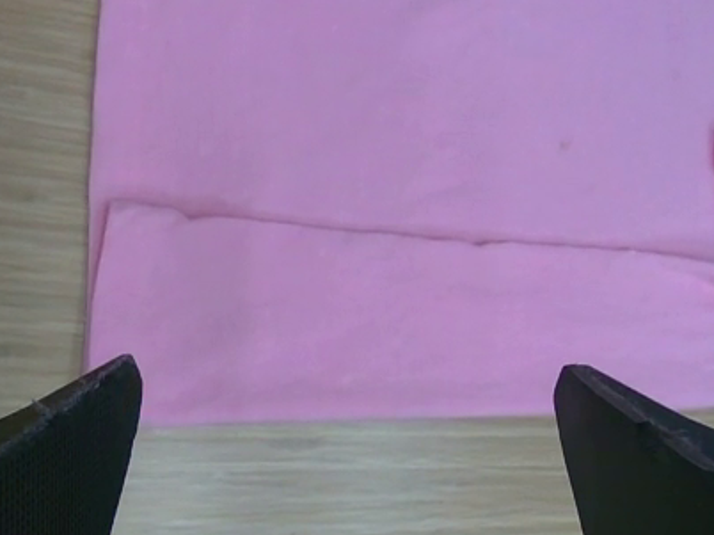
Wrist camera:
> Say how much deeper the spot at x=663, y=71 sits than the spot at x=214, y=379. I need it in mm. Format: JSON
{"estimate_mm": 112}
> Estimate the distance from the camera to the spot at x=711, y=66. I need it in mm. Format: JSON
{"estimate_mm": 463}
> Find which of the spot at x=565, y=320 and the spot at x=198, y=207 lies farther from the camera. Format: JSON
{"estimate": "spot at x=565, y=320"}
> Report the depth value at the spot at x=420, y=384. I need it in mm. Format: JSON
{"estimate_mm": 376}
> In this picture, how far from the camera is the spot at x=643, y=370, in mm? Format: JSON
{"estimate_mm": 432}
